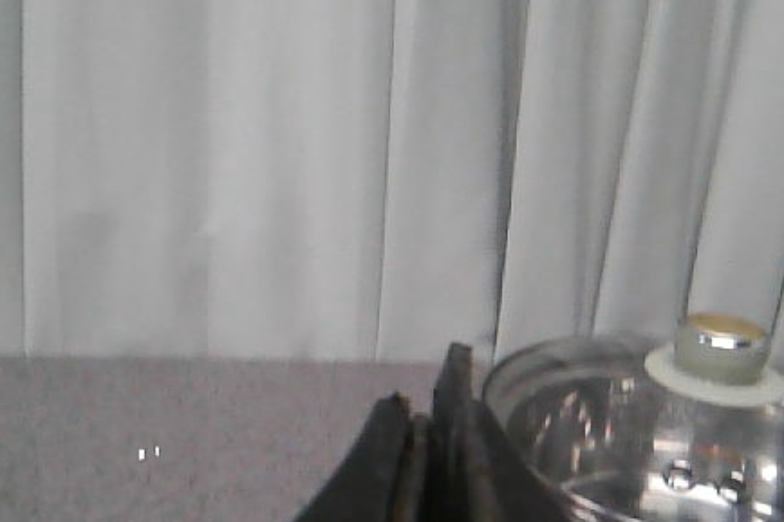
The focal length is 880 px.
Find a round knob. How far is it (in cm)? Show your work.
Position in the image: (721, 347)
Endpoints: (677, 337), (766, 359)
Size in the image = √((766 − 677)² + (359 − 337)²) = 92 px
Physical size ≈ 4.3 cm
Depth = focal length × physical size ÷ size in the image = 880 × 4.3 ÷ 92 = 41.1 cm
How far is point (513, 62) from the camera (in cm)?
79.1
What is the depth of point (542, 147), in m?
0.799
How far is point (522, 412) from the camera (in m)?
0.490
